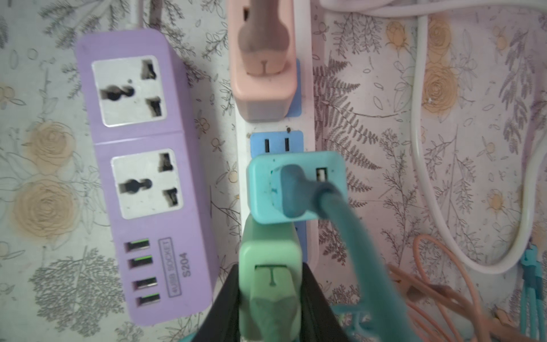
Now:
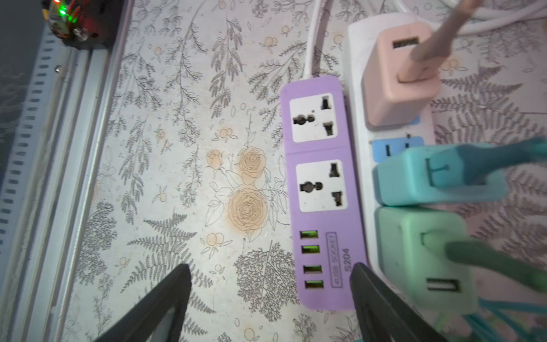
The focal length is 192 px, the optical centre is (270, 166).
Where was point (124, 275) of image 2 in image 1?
out of view
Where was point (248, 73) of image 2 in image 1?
[41, 0]
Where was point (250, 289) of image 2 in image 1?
[56, 306]
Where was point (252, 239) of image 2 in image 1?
[56, 247]
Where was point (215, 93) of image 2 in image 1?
out of view
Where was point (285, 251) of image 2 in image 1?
[104, 258]
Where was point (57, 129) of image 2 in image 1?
out of view
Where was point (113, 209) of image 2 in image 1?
out of view
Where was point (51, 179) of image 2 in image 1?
out of view
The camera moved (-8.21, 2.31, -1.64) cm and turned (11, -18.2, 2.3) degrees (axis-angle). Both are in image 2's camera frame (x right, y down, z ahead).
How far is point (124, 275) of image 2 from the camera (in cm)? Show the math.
Match in image 1: out of view, so can't triangulate
Depth ≈ 19.5 cm
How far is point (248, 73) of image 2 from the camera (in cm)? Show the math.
Match in image 1: (41, 0)
Lens distortion: small, but non-square pixels can throw off triangulation
Depth ≈ 19.9 cm
